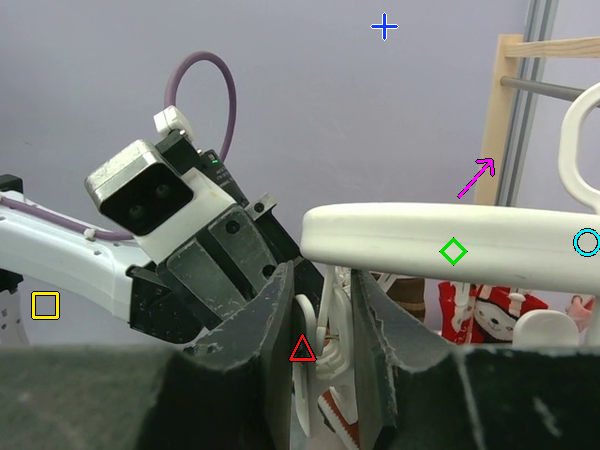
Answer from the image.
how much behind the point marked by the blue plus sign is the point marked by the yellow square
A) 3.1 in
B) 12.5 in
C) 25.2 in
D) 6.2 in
D
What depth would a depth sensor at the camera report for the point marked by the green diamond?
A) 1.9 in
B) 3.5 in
B
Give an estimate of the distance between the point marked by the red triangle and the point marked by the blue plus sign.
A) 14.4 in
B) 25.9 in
B
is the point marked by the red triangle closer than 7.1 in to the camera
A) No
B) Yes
B
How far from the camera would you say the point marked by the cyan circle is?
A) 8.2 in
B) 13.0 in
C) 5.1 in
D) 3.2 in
D
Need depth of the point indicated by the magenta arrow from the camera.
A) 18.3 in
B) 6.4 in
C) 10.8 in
A
